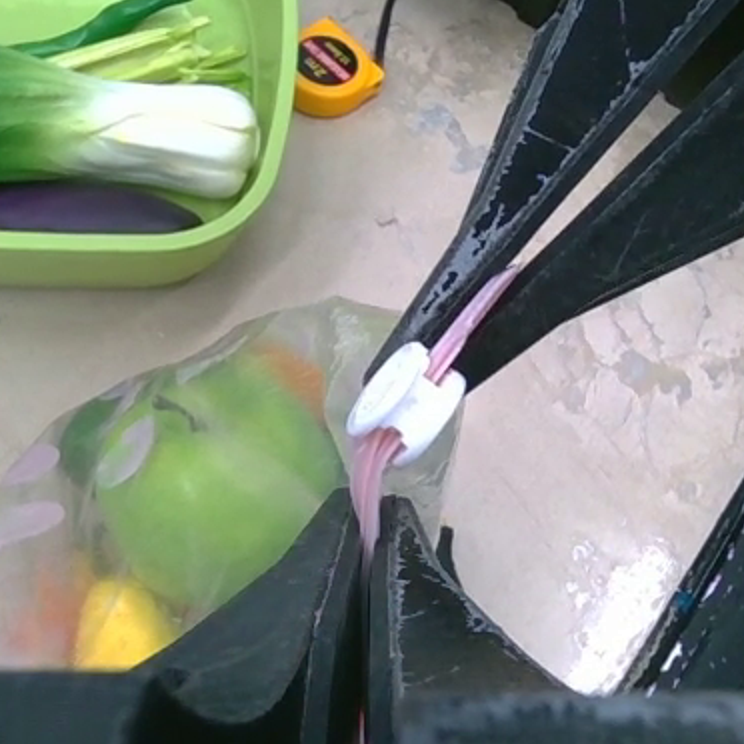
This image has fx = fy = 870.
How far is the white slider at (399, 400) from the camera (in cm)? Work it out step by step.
Physical span ≈ 1.2 cm
Opposite edges: (373, 379), (439, 431)
Apparent span = √((439 − 373)² + (431 − 379)²) = 84 px
Distance = focal length × physical span / apparent span = 870 × 1.2 / 84 = 12.4 cm
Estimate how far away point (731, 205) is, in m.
0.11
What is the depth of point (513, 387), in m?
0.49
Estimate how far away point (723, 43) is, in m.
0.10
